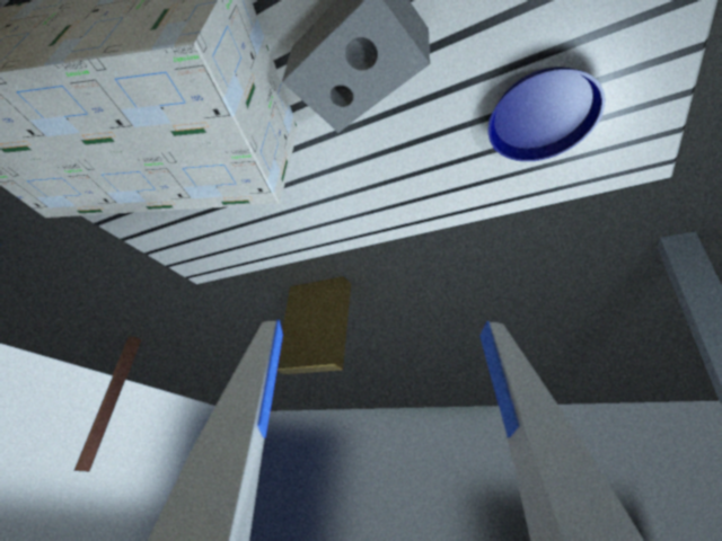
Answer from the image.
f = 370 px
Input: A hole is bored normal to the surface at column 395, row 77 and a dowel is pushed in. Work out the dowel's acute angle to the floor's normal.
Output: 0 deg
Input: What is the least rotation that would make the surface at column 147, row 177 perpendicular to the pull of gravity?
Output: 0 deg
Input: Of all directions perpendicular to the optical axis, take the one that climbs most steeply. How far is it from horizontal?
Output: 59 deg
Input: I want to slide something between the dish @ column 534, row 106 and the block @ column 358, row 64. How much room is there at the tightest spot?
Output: 64 millimetres
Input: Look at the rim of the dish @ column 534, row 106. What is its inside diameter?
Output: 70 millimetres
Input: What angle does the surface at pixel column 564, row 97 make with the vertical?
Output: 90 deg
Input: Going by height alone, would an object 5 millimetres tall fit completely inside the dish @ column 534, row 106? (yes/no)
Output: yes
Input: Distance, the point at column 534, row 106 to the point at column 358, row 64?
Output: 131 millimetres
